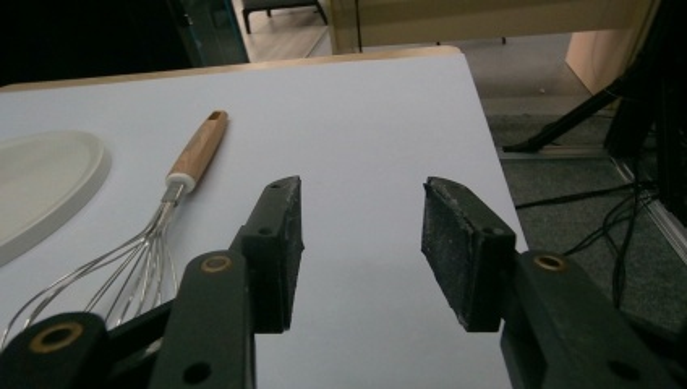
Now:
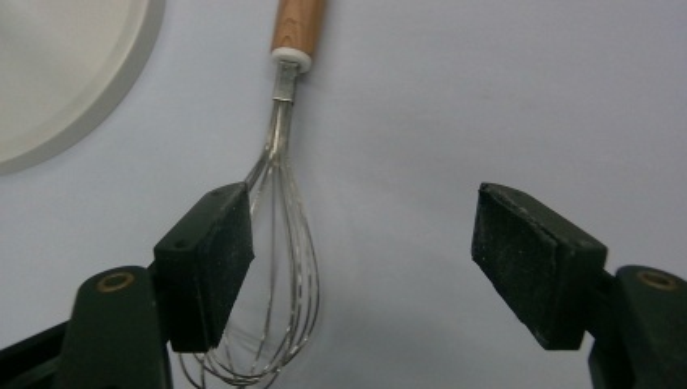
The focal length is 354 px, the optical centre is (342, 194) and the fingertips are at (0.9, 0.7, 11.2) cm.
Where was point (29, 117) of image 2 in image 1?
out of view
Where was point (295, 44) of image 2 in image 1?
[183, 171]
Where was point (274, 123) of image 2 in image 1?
[159, 215]
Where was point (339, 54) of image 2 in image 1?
[219, 183]
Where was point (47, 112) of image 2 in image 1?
out of view
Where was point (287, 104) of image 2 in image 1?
[172, 203]
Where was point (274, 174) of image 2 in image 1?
[149, 245]
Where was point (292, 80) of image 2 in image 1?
[178, 191]
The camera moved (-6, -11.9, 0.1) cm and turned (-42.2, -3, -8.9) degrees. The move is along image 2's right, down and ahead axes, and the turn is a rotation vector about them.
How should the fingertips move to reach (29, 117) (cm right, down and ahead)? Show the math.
In image 1: out of view, so can't triangulate
Estimated depth: about 18.9 cm
Right of the camera: about -16.9 cm
Down from the camera: about -4.1 cm
Offset = (right, down, depth) - fingertips = (-16.9, -4.1, 18.9) - (0.9, 0.7, 11.2) = (-17.8, -4.8, 7.7) cm
Would the fingertips close on that exact spot? no
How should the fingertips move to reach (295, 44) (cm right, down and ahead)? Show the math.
In image 1: (183, 171)
Lens distortion: small
Without the rotation = (183, 171) rotated by (42.2, 3, 8.9) degrees = (172, -206)
Parallax in y = -206 - 44 = -250 px
Pixels from centre = -206 - 194 = -400 px
Depth = (focal length * move down - pixels from centre * move ahead) / parallax = (354 * (-11.9) - (-400) * 0.1) / (-250) = (-4212.6 - (-40)) / (-250) = -4172.6 / (-250) = 16.7 cm
Right of the camera = (x - centre x) * depth / focal length = (295 - 342) * 16.7 / 354 = -2.2 cm
Down from the camera = (y - centre y) * depth / focal length = (44 - 194) * 16.7 / 354 = -7.1 cm
Offset = (right, down, depth) - fingertips = (-2.2, -7.1, 16.7) - (0.9, 0.7, 11.2) = (-3.1, -7.8, 5.5) cm
Would the fingertips close on that exact spot? no
